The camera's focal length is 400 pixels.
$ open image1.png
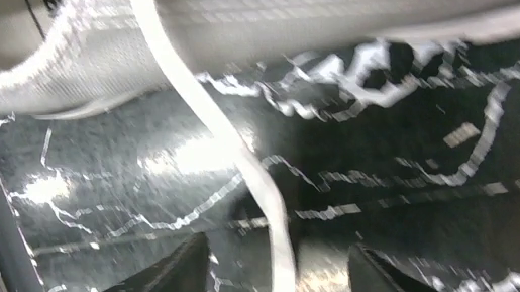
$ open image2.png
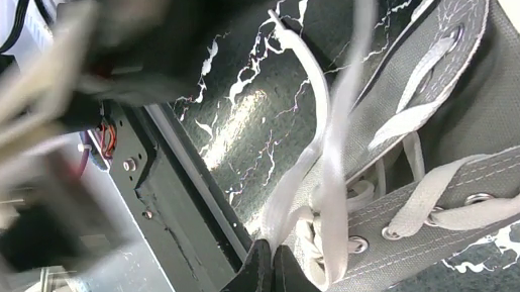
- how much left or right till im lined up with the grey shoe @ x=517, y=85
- 2.9 inches right
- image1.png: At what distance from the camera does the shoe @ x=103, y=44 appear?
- 3.6 inches
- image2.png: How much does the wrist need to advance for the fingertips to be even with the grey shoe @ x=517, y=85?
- 0.8 inches
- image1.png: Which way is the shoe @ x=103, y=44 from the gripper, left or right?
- left
